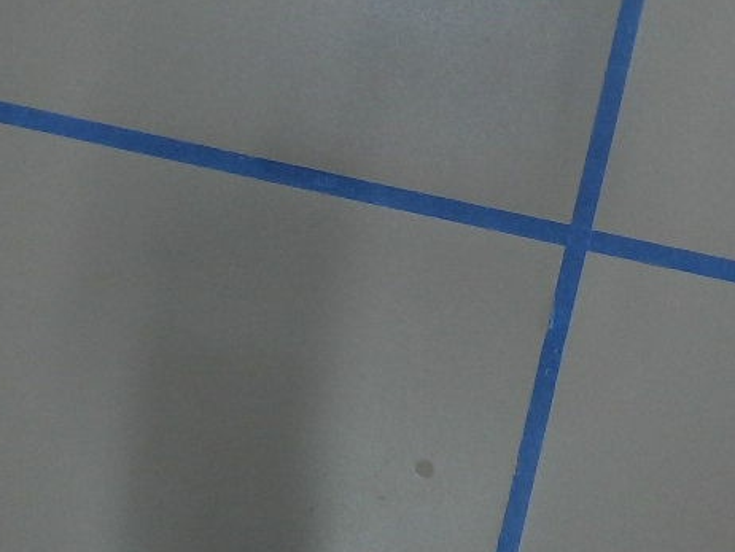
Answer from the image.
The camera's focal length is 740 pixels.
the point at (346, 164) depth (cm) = 34
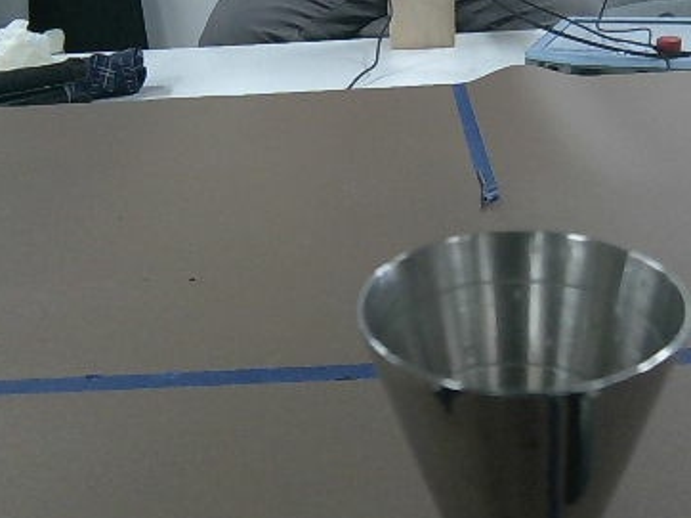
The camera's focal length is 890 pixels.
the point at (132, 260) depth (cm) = 43
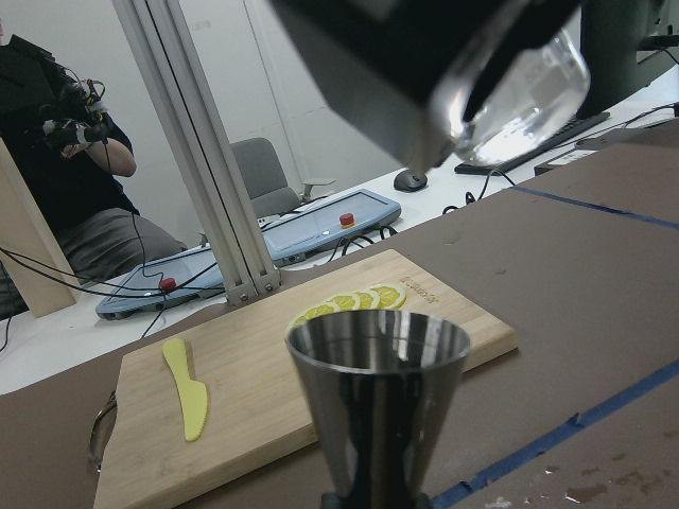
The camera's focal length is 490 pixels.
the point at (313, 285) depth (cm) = 56
